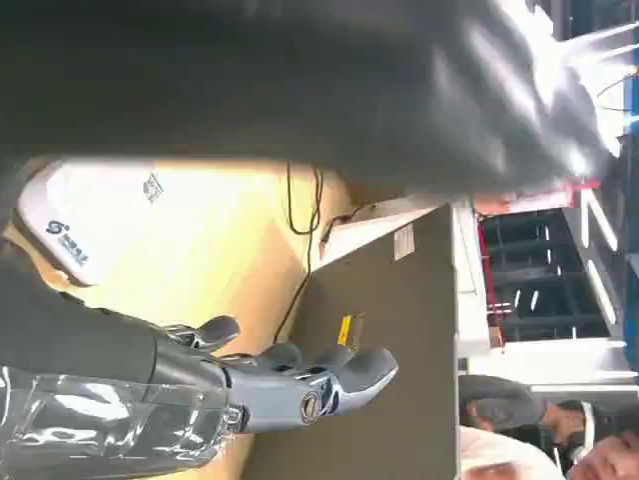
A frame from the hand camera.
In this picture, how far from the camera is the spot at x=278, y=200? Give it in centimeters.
65.9 cm

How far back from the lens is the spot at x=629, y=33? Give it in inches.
137.7 in

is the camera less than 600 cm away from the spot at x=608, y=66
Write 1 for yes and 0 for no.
1

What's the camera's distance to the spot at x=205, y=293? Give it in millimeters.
452 mm

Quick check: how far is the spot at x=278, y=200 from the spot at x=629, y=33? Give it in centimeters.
407.5 cm

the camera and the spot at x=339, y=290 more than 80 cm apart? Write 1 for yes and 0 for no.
0

